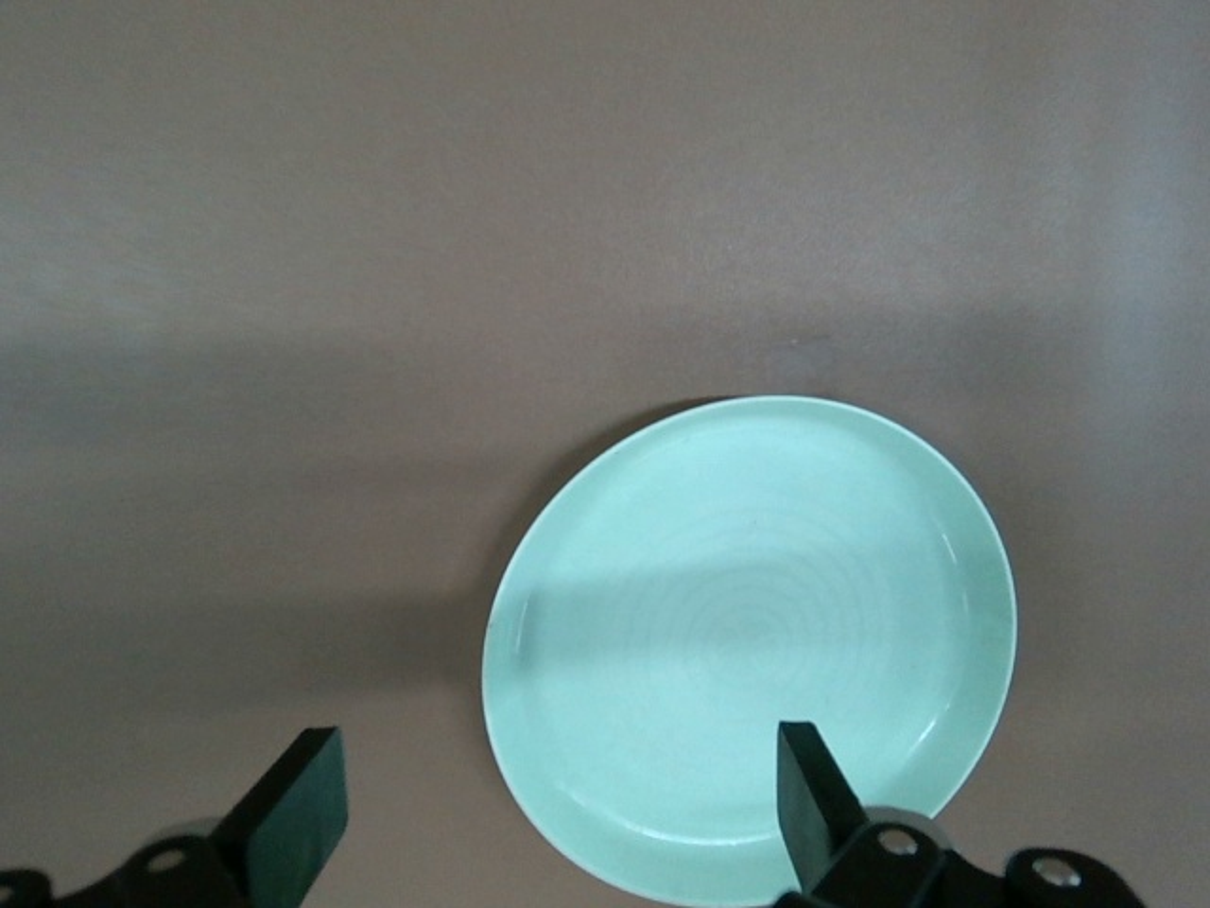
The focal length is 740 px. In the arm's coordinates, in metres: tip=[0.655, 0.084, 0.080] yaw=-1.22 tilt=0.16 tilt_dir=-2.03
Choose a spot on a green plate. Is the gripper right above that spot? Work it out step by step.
Green plate: at (751, 636)
Spot straight below the gripper: (551, 594)
Gap right in the picture ≈ 0.070 m
Gap up in the picture ≈ -0.020 m
Picture right, in the arm's axes = (cos(yaw), sin(yaw)) = (cos(-1.22), sin(-1.22)) = (0.344, -0.939)
Picture up, in the arm's axes = (-sin(yaw), cos(yaw)) = (0.939, 0.344)
Move = gap right × picture right + gap up × picture up = 0.070 × (0.344, -0.939) + (-0.020) × (0.939, 0.344) = (0.005, -0.073) m
Target = tip + move = (0.655, 0.084) + (0.005, -0.073) = (0.660, 0.011) m
Length of the move = √(0.005² + (-0.073)²) = 0.073 m
Lined up (within 0.02 m)? 0.073 ≥ 0.02, so no
